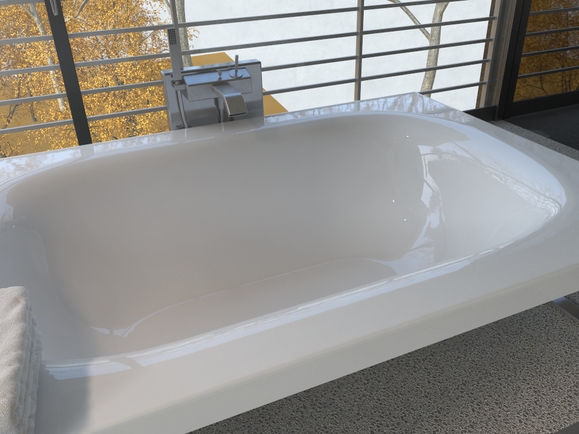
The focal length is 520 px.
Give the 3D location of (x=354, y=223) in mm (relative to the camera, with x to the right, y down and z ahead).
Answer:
(265, 27, 2114)

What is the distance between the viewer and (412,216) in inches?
81.1

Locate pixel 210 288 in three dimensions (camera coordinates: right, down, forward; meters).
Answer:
(-0.29, 0.26, 1.90)

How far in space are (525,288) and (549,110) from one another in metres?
2.40

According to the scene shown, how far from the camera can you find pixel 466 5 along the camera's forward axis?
468 centimetres

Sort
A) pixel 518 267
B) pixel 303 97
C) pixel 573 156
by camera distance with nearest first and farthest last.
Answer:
pixel 518 267 < pixel 573 156 < pixel 303 97

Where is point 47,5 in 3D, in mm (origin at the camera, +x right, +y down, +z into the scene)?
(-1016, -888, 2158)

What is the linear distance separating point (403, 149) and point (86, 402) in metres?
1.57

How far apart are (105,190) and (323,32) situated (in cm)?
288

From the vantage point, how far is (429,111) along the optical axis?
213 cm

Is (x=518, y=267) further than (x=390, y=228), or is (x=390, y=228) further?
(x=390, y=228)

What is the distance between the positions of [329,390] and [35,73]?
3537cm

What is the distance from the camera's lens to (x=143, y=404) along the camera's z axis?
0.87 meters

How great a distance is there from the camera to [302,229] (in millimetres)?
2067

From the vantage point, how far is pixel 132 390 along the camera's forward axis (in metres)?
0.89

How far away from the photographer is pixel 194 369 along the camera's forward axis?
0.93 meters

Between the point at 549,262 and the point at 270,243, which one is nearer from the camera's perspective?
the point at 549,262

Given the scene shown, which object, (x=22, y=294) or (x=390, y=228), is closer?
(x=22, y=294)

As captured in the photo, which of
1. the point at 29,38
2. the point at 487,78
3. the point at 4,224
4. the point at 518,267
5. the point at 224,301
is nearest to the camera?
the point at 518,267

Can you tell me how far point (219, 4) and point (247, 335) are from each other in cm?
341

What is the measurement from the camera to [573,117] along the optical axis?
9.79ft

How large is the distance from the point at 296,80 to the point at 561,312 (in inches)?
116

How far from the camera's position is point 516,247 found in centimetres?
124
